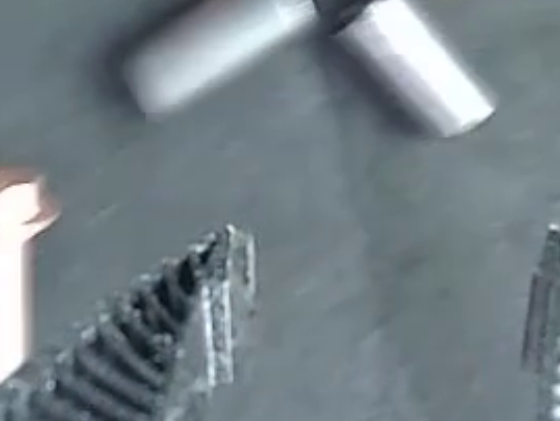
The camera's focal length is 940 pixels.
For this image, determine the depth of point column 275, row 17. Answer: Roughly 20.3 centimeters
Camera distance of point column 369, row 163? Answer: Roughly 23.1 centimeters
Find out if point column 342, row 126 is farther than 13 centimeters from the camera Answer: Yes
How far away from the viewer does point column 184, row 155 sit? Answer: Roughly 22.1 centimeters
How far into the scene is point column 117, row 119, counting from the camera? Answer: Roughly 21.6 centimeters
